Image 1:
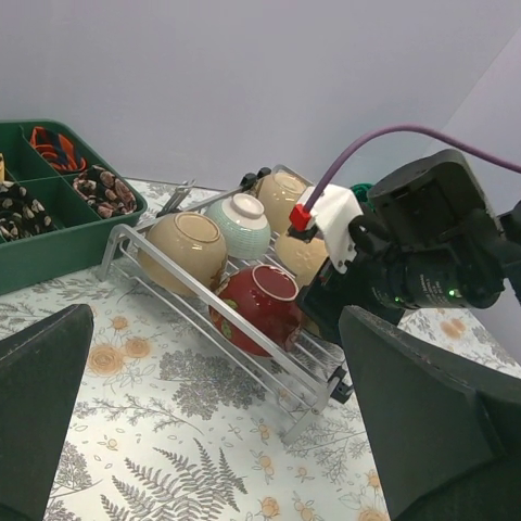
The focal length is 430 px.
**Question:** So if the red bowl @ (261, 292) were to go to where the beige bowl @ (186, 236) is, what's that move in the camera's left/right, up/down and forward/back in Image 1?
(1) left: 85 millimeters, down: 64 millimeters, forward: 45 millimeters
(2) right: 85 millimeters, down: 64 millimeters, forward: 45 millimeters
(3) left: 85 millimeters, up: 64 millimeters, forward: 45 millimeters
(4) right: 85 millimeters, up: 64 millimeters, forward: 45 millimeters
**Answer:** (3) left: 85 millimeters, up: 64 millimeters, forward: 45 millimeters

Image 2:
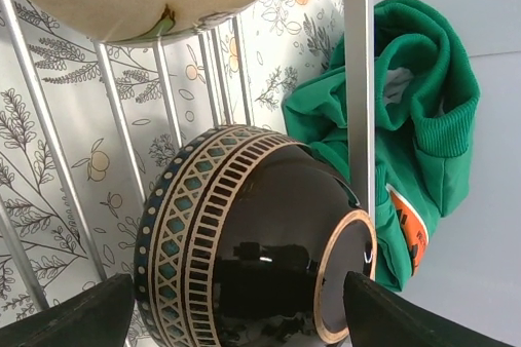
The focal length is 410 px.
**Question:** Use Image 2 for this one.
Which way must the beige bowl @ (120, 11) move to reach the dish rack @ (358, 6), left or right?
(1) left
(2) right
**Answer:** (2) right

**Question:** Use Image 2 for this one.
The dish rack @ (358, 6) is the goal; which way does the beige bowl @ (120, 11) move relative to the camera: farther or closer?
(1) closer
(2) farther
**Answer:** (2) farther

